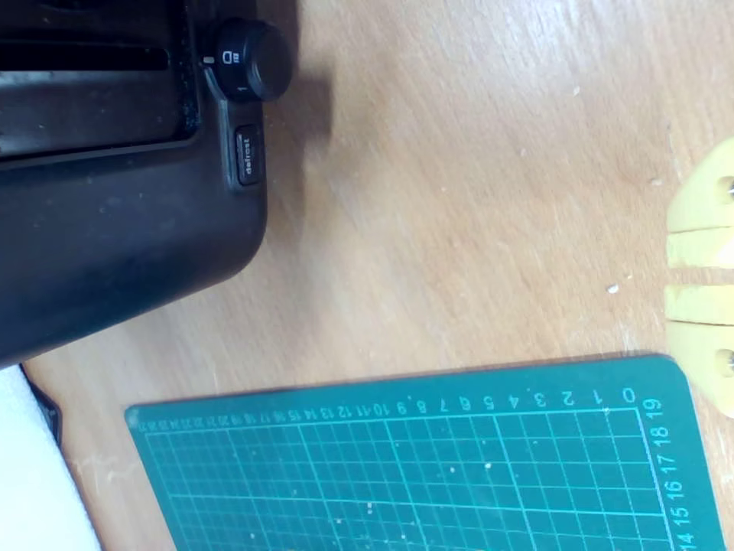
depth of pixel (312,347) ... 38 cm
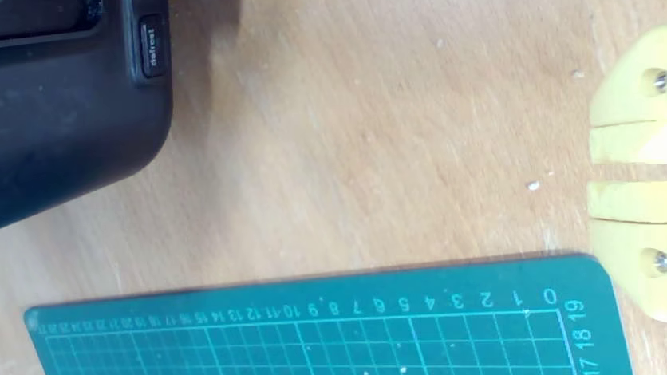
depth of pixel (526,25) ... 27 cm
